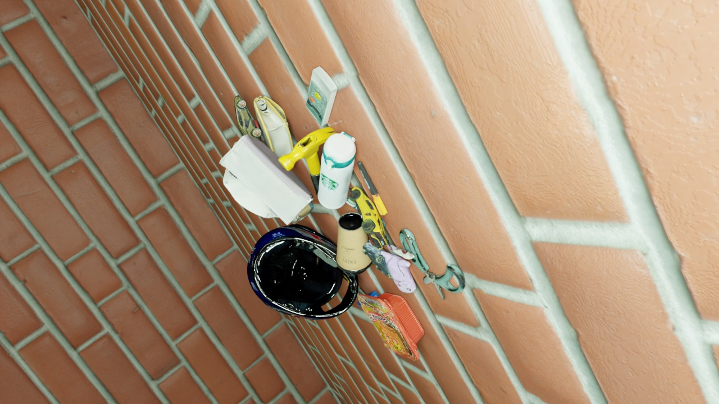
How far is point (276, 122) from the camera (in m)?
1.218
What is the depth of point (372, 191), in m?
1.011
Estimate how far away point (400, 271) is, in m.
1.100
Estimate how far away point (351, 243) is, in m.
1.152
